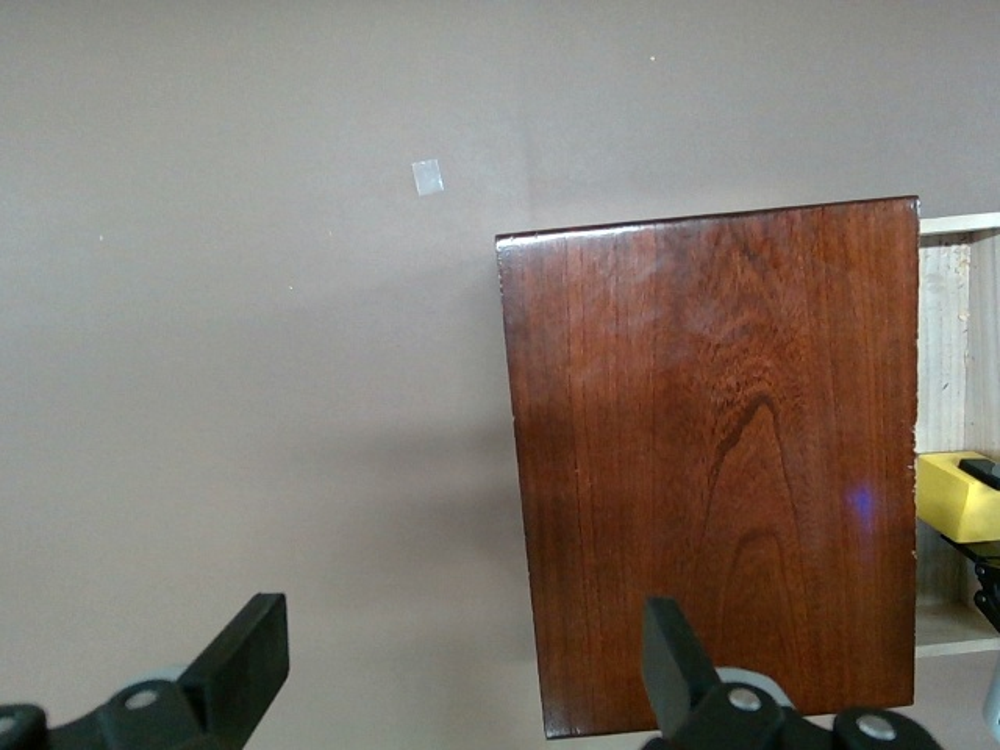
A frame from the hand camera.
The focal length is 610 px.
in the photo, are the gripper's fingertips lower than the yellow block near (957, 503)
Yes
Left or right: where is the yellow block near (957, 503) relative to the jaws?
Right
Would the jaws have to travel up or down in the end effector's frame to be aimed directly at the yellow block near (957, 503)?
Down
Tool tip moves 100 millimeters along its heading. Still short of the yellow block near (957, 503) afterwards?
Yes
